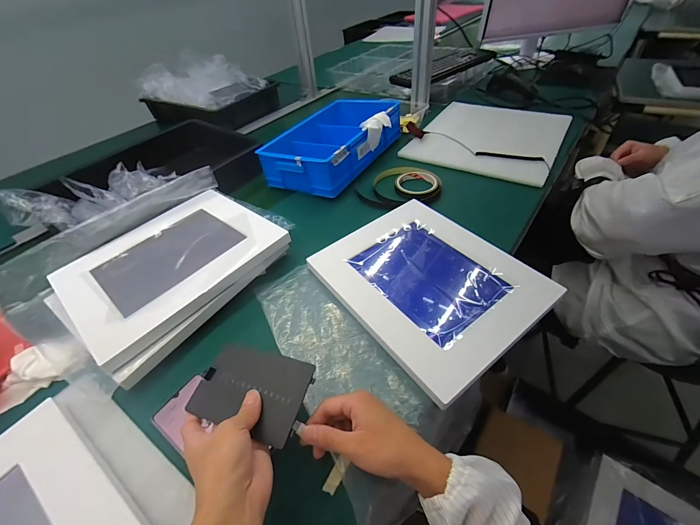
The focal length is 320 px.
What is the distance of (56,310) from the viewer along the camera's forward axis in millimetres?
473

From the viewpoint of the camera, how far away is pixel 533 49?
118.9cm

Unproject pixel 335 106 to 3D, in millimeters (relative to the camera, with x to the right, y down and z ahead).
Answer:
(-38, -418, 847)

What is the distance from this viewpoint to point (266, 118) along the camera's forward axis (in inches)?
41.00

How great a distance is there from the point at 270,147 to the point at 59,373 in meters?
0.537

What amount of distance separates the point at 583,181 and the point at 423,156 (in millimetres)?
341

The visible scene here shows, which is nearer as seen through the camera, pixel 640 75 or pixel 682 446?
pixel 682 446

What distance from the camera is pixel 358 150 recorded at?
697mm

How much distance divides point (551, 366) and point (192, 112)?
1372 mm

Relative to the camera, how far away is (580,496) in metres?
0.770

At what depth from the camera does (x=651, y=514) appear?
26.48 inches

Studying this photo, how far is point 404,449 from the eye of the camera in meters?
0.285

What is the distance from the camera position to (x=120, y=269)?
503mm

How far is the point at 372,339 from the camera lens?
1.437 ft

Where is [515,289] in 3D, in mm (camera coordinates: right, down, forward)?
(247, 41, 472)

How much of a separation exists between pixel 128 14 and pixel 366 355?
2392mm

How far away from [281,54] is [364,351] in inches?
95.62

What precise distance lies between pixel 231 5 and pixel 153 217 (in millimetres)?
2137

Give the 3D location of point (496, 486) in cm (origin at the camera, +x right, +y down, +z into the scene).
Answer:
(12.1, 18.5, 26.1)

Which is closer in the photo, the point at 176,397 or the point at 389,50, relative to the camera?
the point at 176,397

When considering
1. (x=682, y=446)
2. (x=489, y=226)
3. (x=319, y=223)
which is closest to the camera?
(x=489, y=226)

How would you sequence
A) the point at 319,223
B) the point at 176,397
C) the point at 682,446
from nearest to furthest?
the point at 176,397 < the point at 319,223 < the point at 682,446

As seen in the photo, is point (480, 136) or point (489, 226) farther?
point (480, 136)
